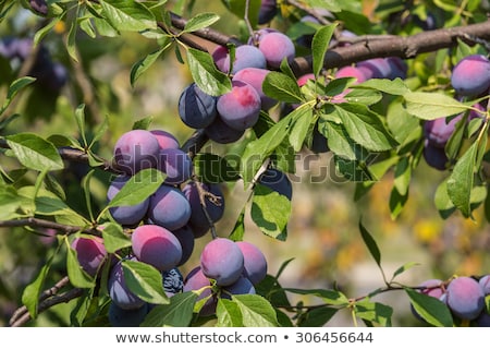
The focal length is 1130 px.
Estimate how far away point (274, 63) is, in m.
1.022
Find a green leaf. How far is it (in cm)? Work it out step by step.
Pixel: (463, 180)
Edges: (463, 215), (475, 142)
Size in pixels = sqrt((475 - 463)^2 + (215 - 142)^2) = 74 px
Physical size ≈ 6.3 cm
Distance = focal length * physical size / size in pixels = 1130 * 6.3 / 74 = 96.2 cm
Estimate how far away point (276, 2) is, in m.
1.219
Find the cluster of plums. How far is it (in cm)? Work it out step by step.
Pixel: (172, 230)
Edges: (124, 134), (209, 313)
Size in pixels = sqrt((209 - 124)^2 + (313 - 134)^2) = 198 px
Physical size ≈ 15.8 cm
Distance = focal length * physical size / size in pixels = 1130 * 15.8 / 198 = 90.2 cm
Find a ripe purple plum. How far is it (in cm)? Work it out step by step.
Pixel: (156, 247)
Edges: (133, 231), (179, 261)
Size in pixels = sqrt((179 - 133)^2 + (261 - 231)^2) = 55 px
Physical size ≈ 4.2 cm
Distance = focal length * physical size / size in pixels = 1130 * 4.2 / 55 = 86.3 cm
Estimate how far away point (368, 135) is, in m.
0.910
